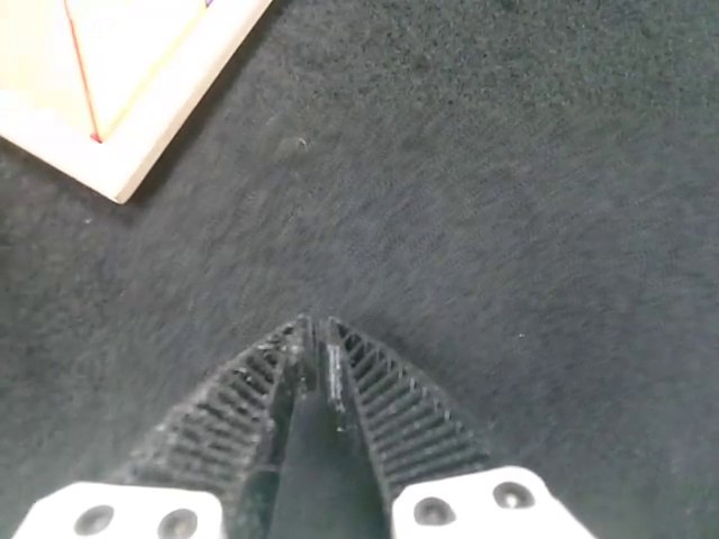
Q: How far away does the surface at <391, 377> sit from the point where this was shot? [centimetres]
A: 10.7 cm
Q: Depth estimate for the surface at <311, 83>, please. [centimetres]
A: 15.7 cm
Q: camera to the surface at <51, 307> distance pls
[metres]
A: 0.131 m
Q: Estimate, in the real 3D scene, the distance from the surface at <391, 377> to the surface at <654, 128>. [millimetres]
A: 144 mm
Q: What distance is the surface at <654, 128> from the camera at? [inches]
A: 7.2 in
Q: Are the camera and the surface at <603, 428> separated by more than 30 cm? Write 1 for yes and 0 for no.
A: 0
